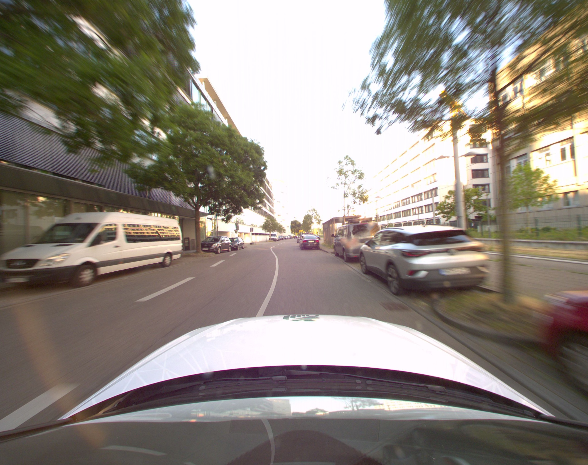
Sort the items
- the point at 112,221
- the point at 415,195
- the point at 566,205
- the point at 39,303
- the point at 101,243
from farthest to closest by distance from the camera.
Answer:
the point at 415,195 > the point at 566,205 > the point at 112,221 > the point at 101,243 > the point at 39,303

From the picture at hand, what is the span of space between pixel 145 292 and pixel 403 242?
6.90 m

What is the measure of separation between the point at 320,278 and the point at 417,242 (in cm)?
352

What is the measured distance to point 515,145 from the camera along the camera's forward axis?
137 inches

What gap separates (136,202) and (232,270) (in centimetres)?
978

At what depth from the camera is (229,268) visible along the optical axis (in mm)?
10094

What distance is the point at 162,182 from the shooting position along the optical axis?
13238mm

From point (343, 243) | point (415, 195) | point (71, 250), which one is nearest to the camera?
point (71, 250)

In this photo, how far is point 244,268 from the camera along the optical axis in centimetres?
1017

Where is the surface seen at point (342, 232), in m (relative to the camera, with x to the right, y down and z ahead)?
(2.35, 0.05, 11.66)

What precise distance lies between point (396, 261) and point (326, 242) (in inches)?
831

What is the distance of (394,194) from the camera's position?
227 ft

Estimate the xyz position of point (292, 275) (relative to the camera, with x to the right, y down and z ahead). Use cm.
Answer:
(-21, 161, 804)

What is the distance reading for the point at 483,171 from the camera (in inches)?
1823

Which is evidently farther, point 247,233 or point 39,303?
point 247,233

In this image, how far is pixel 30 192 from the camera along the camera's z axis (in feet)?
32.2

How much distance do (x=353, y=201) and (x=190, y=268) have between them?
41.1ft

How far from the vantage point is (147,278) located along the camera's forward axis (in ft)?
27.4

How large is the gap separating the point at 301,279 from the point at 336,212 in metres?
10.5

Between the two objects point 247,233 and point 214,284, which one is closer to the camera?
point 214,284

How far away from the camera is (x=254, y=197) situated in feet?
60.5

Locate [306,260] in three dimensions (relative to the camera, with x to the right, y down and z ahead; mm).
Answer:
(453, 1640, 12355)
